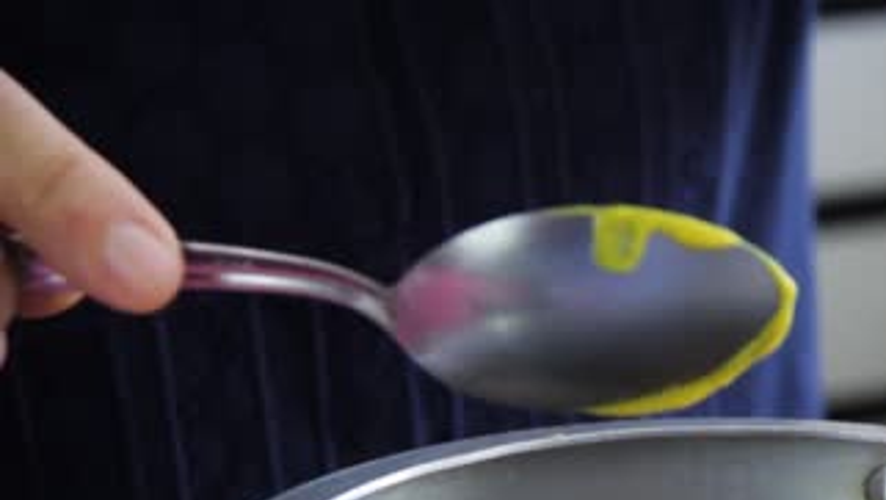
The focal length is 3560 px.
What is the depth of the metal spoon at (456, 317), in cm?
62.9
